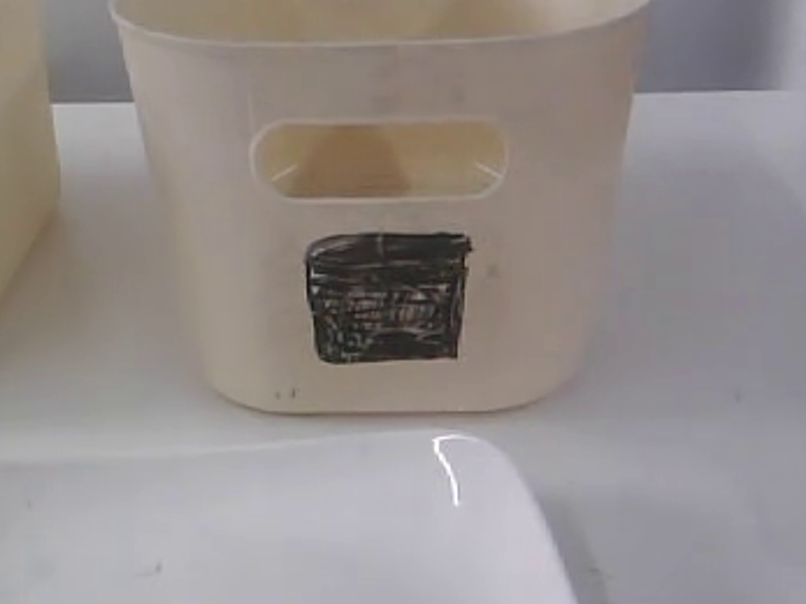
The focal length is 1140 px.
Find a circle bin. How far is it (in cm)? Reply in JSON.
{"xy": [386, 159], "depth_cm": 61.6}
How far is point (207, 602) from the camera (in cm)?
36.7
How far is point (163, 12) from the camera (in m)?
0.43
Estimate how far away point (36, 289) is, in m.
0.55
